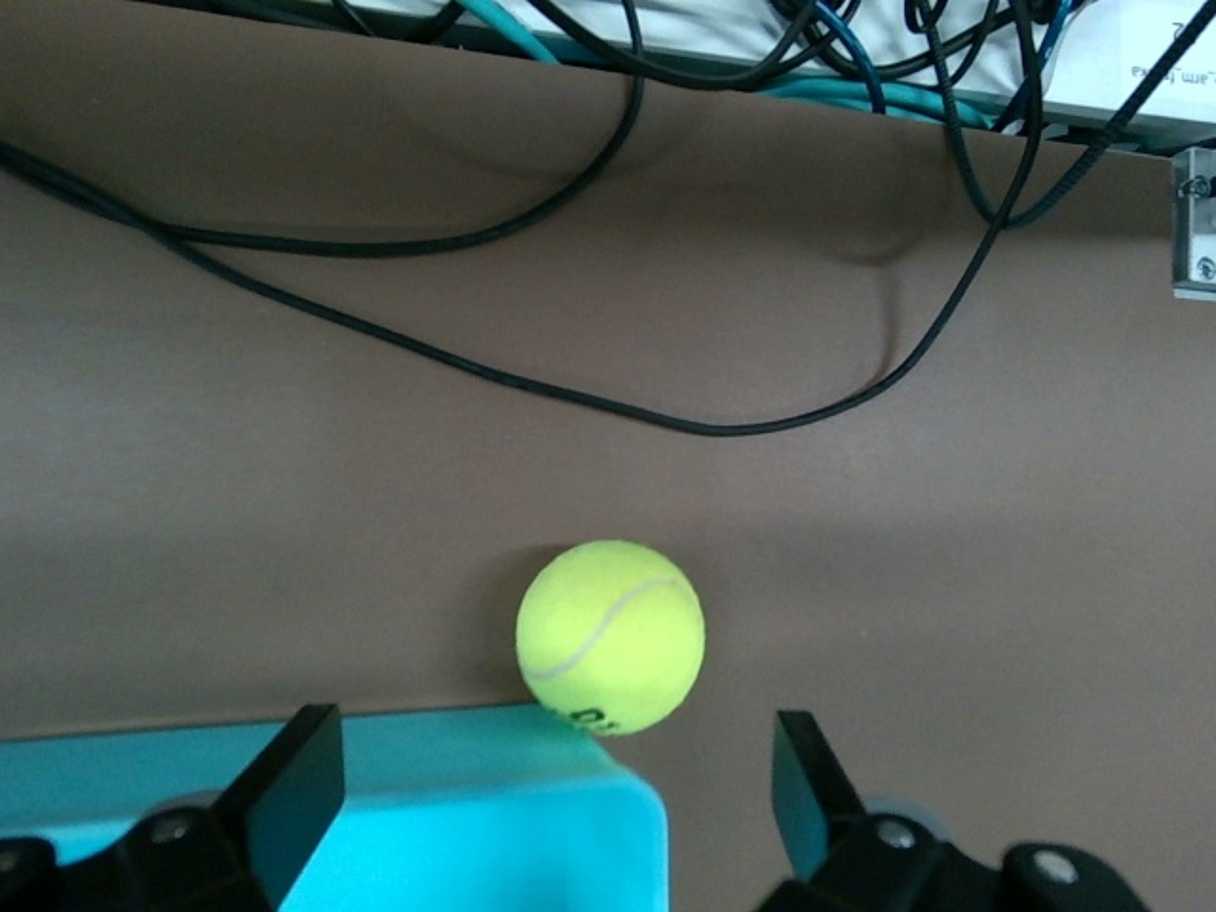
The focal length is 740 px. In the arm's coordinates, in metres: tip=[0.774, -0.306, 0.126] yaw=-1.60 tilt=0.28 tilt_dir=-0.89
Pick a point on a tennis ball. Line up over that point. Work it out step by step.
Tennis ball: pixel (610, 627)
Spot straight below the gripper: (523, 651)
Error right in the image ≈ 0.028 m
Error up in the image ≈ 0.009 m
Image right, in the arm's axes = (cos(yaw), sin(yaw)) = (cos(-1.60), sin(-1.60)) = (-0.029, -1.000)
Image up, in the arm's axes = (-sin(yaw), cos(yaw)) = (1.000, -0.029)
Move = error right × image right + error up × image up = 0.028 × (-0.029, -1.000) + 0.009 × (1.000, -0.029) = (0.008, -0.028) m
Goal = tip + move = (0.774, -0.306) + (0.008, -0.028) = (0.782, -0.334) m
Length of the move = √(0.008² + (-0.028)²) = 0.029 m
Lined up before the move (within 0.02 m)? 0.029 ≥ 0.02, so no
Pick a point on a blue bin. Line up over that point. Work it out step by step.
Blue bin: pixel (411, 840)
Spot straight below the gripper: (523, 651)
Error right in the image ≈ -0.039 m
Error up in the image ≈ -0.074 m
Image right, in the arm's axes = (cos(yaw), sin(yaw)) = (cos(-1.60), sin(-1.60)) = (-0.029, -1.000)
Image up, in the arm's axes = (-sin(yaw), cos(yaw)) = (1.000, -0.029)
Move = error right × image right + error up × image up = -0.039 × (-0.029, -1.000) + (-0.074) × (1.000, -0.029) = (-0.073, 0.041) m
Goal = tip + move = (0.774, -0.306) + (-0.073, 0.041) = (0.701, -0.265) m
Length of the move = √((-0.073)² + 0.041²) = 0.084 m
Lined up before the move (within 0.02 m)? 0.084 ≥ 0.02, so no
